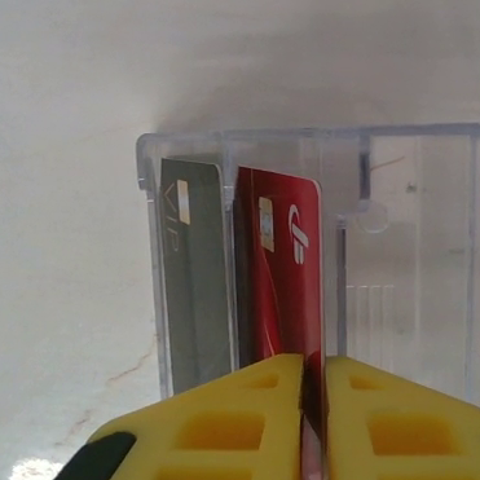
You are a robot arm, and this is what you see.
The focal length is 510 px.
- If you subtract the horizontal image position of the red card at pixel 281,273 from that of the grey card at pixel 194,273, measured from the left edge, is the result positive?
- no
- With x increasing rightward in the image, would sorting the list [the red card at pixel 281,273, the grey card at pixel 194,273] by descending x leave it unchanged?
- yes
